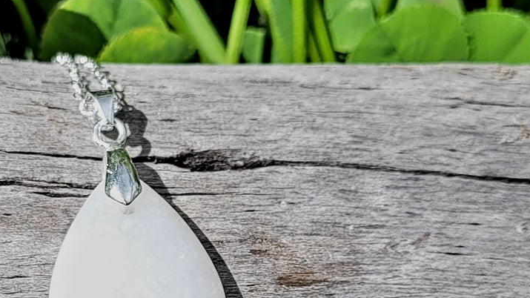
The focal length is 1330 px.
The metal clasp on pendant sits 224 millimeters from the camera.
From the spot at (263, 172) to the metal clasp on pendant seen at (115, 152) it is 29 millimeters.
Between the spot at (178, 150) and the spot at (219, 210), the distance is 13 millimeters.
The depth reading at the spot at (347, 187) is 237 millimeters.
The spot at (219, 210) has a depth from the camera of 234 millimeters.
